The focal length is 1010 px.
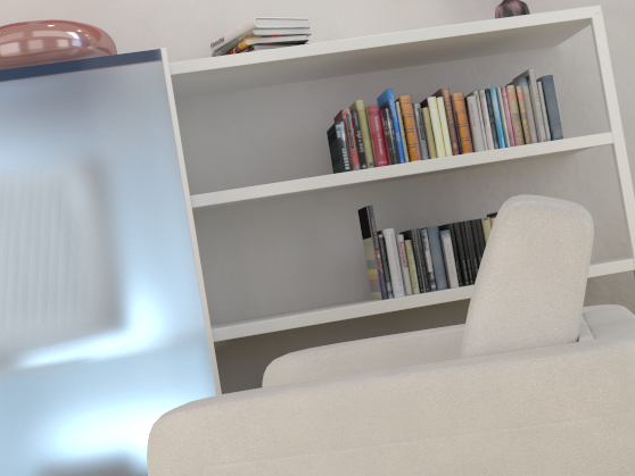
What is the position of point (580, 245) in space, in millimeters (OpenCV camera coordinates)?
(465, 14, 1785)

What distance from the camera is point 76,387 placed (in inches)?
124

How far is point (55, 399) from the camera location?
3.14 metres

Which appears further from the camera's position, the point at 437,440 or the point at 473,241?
the point at 473,241

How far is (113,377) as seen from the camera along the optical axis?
3168 millimetres

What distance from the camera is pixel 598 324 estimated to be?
2013 mm

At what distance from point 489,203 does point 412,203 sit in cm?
32

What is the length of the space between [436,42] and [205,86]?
34.2 inches

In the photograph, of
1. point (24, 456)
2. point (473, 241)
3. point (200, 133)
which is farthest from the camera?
point (200, 133)

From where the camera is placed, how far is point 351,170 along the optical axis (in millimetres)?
3566

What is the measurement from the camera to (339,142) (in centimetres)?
357

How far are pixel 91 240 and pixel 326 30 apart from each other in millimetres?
1390

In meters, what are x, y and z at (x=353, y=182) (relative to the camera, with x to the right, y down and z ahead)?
(0.12, -0.19, 3.52)

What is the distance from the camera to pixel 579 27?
382 cm

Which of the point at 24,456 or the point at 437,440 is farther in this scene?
the point at 24,456

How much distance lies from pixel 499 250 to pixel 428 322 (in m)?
2.21

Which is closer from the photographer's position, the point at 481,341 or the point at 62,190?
the point at 481,341

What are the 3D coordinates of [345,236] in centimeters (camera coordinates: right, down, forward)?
(11, 0, 397)

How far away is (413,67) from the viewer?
405 centimetres

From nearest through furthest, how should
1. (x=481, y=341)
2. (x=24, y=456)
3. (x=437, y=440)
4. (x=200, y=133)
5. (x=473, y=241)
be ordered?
1. (x=437, y=440)
2. (x=481, y=341)
3. (x=24, y=456)
4. (x=473, y=241)
5. (x=200, y=133)

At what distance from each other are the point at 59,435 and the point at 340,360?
1098 millimetres

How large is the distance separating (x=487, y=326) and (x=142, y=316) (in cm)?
162

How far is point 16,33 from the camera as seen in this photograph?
3262 mm
